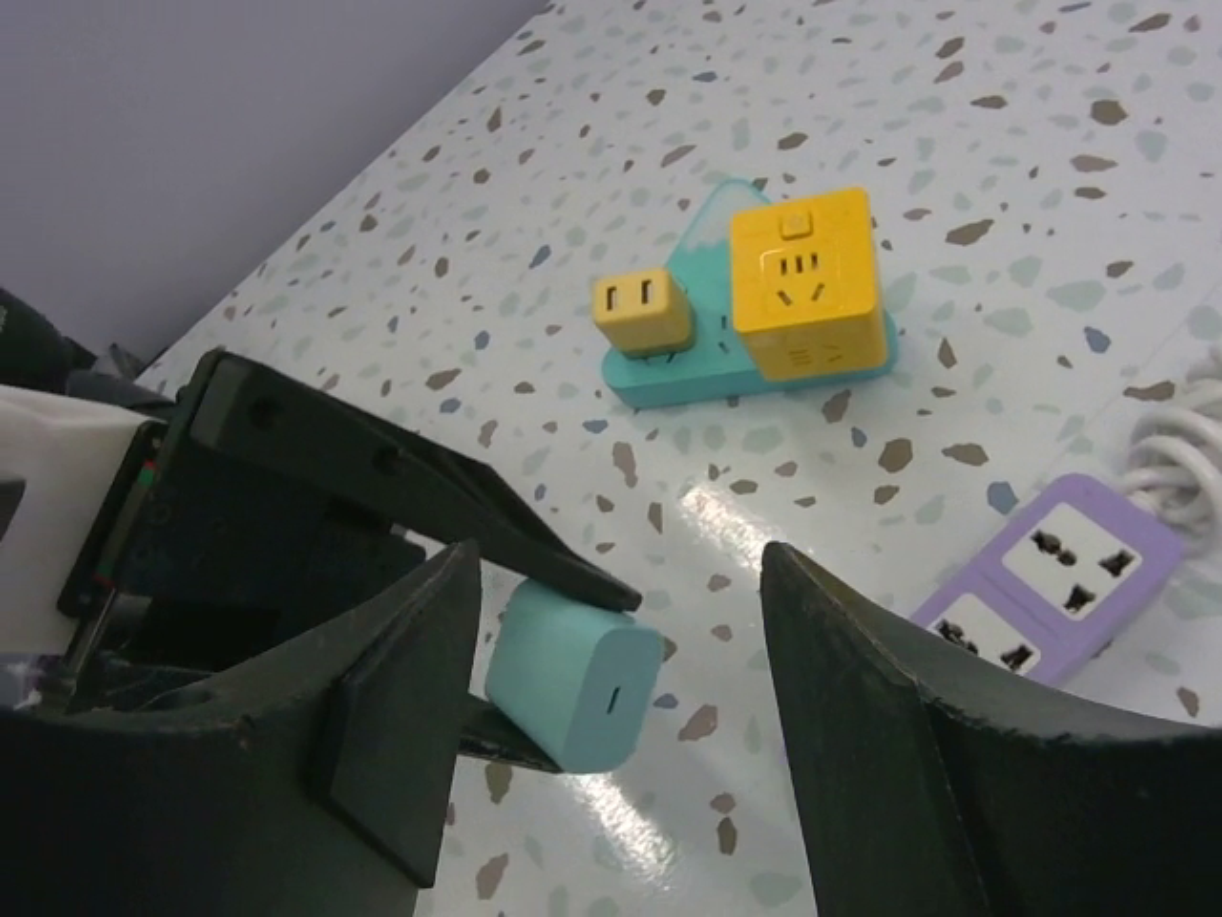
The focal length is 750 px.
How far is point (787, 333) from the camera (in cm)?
31.3
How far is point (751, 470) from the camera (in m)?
0.379
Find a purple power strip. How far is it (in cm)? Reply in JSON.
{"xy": [1083, 558], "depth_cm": 26.9}
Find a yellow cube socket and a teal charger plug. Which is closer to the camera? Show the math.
Yellow cube socket: at (804, 272), depth ~ 30.9 cm
Teal charger plug: at (575, 667), depth ~ 19.5 cm
Comparison: 19.5 < 30.9
Closer to the camera: teal charger plug
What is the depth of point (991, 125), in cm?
42.6
